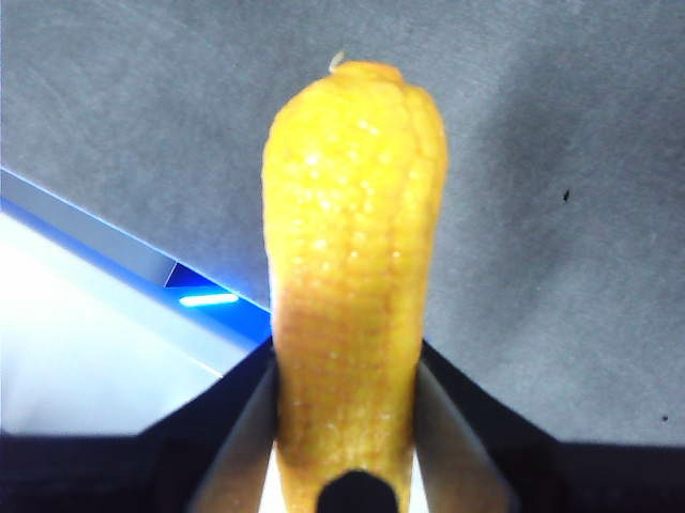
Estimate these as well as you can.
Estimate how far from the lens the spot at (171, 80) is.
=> About 28.3 centimetres
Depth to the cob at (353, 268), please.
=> About 9.7 centimetres
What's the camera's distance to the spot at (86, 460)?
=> About 5.4 centimetres
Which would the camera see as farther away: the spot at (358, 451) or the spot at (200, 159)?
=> The spot at (200, 159)
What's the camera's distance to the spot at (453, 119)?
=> About 26.2 centimetres
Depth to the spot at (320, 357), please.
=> About 10.2 centimetres
